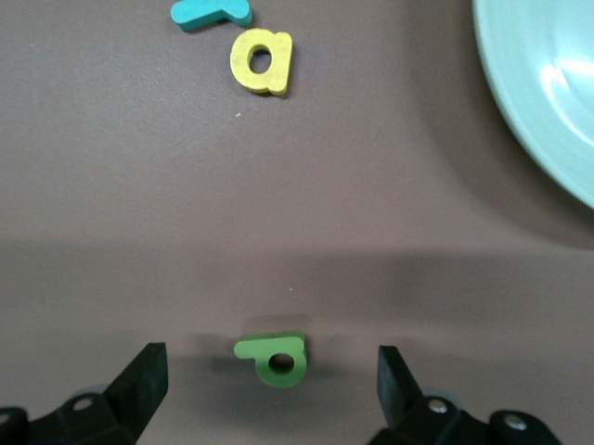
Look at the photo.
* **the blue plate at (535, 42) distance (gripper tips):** 6.7 in.
